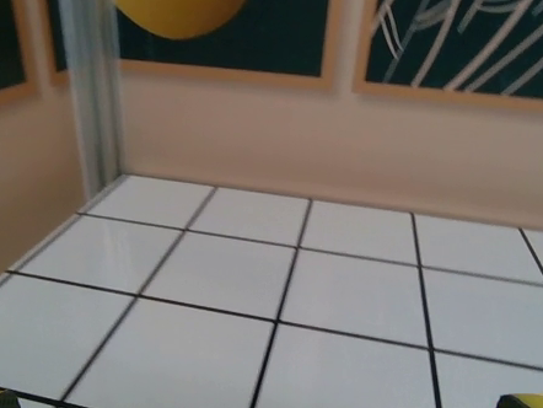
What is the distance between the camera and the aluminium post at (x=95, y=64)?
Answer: 49.4 centimetres.
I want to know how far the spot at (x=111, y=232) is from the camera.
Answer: 41.4 centimetres.
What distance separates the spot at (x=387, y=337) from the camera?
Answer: 31.4 centimetres.
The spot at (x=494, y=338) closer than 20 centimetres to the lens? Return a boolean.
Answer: False
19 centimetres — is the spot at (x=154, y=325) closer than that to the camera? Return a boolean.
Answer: False
